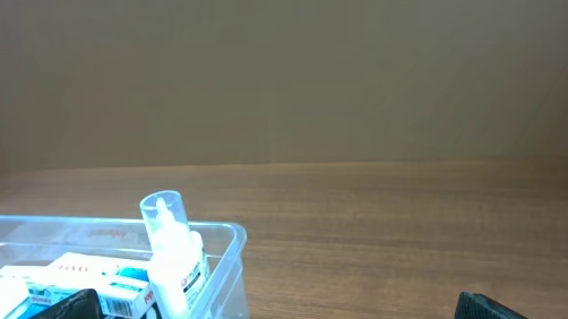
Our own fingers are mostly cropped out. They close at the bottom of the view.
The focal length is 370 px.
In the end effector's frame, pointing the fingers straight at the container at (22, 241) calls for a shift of 290 millimeters left and 159 millimeters down.
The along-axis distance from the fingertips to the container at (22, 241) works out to 254 millimeters.
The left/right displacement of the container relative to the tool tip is 290 millimeters left.
